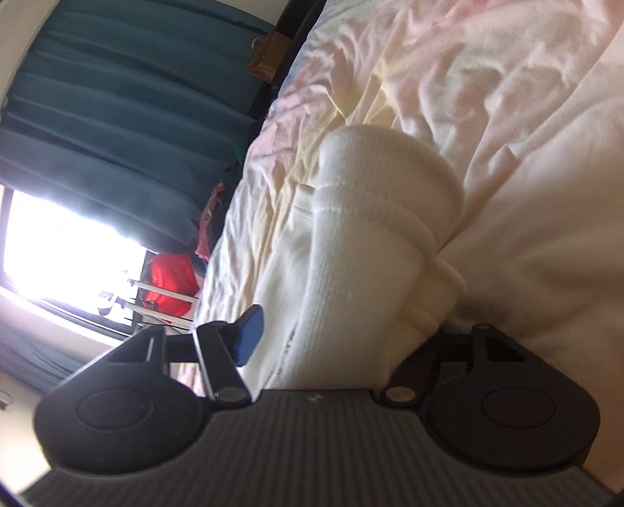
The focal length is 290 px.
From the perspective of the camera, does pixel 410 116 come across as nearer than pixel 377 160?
No

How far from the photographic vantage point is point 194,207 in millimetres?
1548

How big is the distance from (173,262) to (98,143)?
2.895ft

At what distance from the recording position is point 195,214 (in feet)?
5.107

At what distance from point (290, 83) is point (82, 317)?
85.25 inches

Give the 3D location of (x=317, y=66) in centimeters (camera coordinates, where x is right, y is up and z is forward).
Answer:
(-0.1, 32.3, 46.0)

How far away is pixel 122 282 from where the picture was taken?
1203 mm

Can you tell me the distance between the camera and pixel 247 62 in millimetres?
1500

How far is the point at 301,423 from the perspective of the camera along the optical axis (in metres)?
0.049

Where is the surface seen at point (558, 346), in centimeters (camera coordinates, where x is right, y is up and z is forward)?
(8.7, -3.7, 7.4)

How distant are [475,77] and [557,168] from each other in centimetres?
9.2

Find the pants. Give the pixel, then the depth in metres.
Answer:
(390,218), 0.073 metres

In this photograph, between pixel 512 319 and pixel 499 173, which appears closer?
pixel 512 319

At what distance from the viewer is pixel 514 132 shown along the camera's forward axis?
11.3 centimetres

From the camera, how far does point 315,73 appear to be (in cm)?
45.5

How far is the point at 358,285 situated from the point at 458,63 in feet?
0.610

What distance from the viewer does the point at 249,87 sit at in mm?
1544
